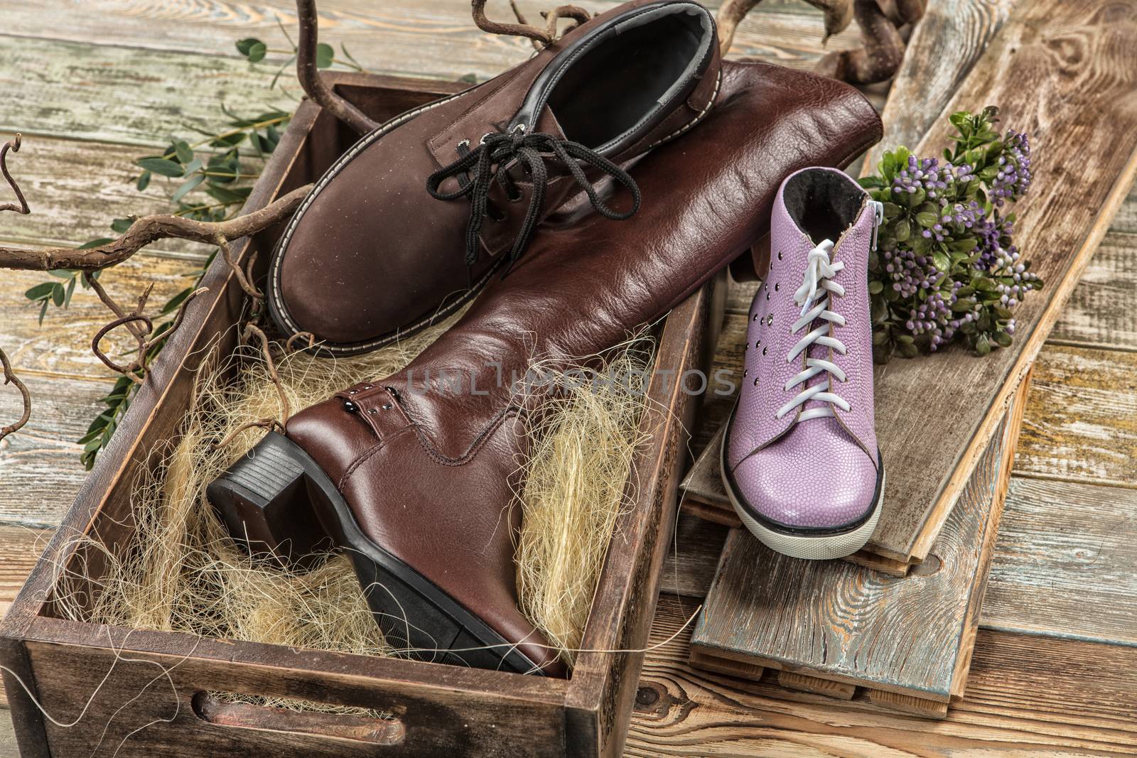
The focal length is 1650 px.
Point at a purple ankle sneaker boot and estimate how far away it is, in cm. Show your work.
Pixel: (811, 380)
Endpoints: (801, 557), (821, 168)
Size in the image = √((821 - 801)² + (557 - 168)²) = 390 px
True size ≈ 21.6 cm
Distance = focal length × true size / size in the image = 1650 × 21.6 / 390 = 91.4 cm
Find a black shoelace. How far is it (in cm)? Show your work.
Pixel: (534, 160)
Endpoints: (426, 190), (627, 172)
Size in the image = √((627 - 426)² + (190 - 172)²) = 202 px
True size ≈ 11.3 cm
Distance = focal length × true size / size in the image = 1650 × 11.3 / 202 = 92.3 cm
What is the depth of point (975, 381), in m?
0.991
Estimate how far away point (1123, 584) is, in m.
0.953
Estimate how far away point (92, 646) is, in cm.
76.7
